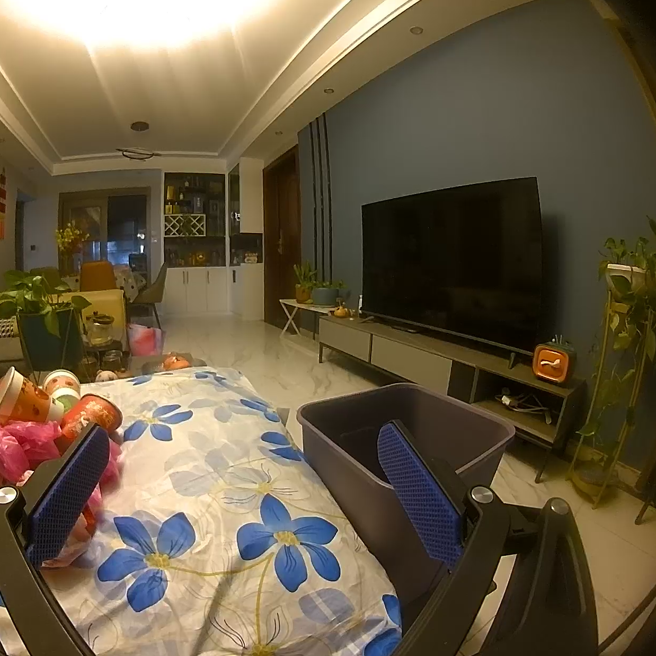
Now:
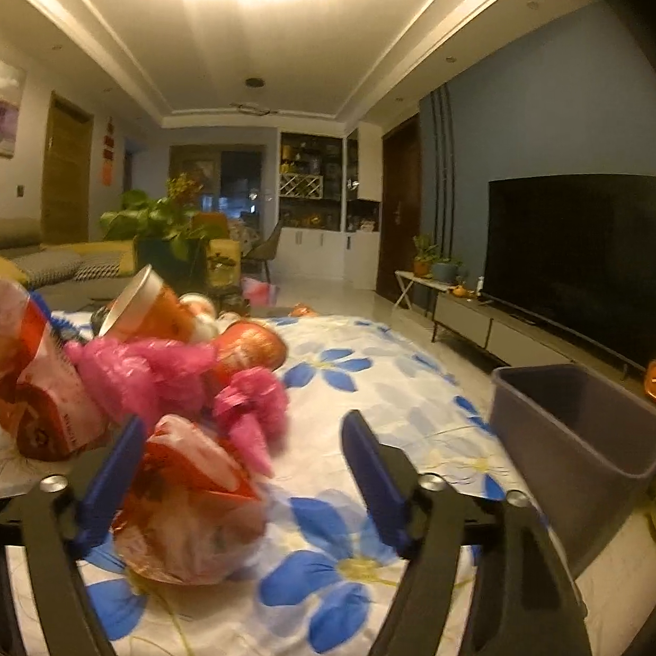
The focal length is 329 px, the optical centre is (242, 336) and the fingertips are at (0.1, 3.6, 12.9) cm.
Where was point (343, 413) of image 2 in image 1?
[158, 458]
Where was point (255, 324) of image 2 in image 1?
[97, 396]
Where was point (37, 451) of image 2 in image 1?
out of view
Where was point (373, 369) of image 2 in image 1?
[192, 419]
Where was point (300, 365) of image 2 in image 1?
[136, 422]
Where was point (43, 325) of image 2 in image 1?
out of view
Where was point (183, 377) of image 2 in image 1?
[41, 445]
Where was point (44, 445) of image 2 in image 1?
out of view
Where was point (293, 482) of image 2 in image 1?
[121, 506]
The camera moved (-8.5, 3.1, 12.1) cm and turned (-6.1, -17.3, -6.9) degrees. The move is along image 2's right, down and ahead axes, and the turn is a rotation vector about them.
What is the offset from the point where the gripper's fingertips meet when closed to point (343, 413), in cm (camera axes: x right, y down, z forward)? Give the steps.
In image 1: (158, 458)
Lens distortion: too large to triangulate
Depth ≈ 26.4 cm
Right of the camera ≈ 8.6 cm
Down from the camera ≈ 6.5 cm
Offset = (right, down, depth) − fingertips = (8.6, 6.5, 26.4) − (0.1, 3.6, 12.9) = (8.5, 2.9, 13.5) cm
Between the fingers? no
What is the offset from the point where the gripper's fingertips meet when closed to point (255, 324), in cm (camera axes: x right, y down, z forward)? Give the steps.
In image 1: (97, 396)
Lens distortion: too large to triangulate
Depth ≈ 33.1 cm
Right of the camera = (x − centre x) × depth / focal length = (255 − 242) × 33.1 / 329 = 1.3 cm
Down from the camera = (y − centre y) × depth / focal length = (324 − 336) × 33.1 / 329 = -1.2 cm
Offset = (right, down, depth) − fingertips = (1.3, -1.2, 33.1) − (0.1, 3.6, 12.9) = (1.2, -4.8, 20.2) cm
Between the fingers? no
